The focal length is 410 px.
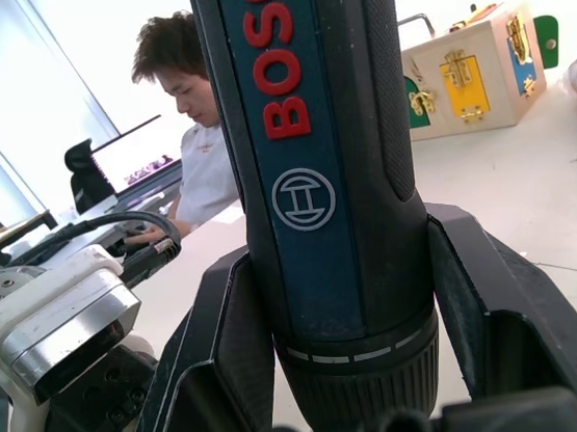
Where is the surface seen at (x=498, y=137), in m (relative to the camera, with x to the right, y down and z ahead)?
(0.259, -0.097, 0.490)

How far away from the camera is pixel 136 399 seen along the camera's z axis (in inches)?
6.10

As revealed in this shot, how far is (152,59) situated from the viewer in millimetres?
967

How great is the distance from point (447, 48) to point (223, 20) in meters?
0.496

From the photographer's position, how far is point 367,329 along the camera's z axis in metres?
0.077

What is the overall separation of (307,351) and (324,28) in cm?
5.9

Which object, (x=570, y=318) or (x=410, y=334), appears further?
(x=410, y=334)

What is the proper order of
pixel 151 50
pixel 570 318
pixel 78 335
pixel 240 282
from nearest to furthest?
pixel 570 318, pixel 240 282, pixel 78 335, pixel 151 50

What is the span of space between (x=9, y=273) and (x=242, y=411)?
19.8 centimetres

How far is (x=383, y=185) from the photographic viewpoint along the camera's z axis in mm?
70

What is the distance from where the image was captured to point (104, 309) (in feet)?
0.432

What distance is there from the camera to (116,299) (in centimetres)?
13.4

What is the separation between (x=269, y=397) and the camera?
79mm

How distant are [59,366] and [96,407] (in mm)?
23

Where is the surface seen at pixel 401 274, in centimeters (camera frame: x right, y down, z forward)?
(2.1, 1.1, 7.5)

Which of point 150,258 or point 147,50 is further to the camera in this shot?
point 147,50

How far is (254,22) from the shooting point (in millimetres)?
65

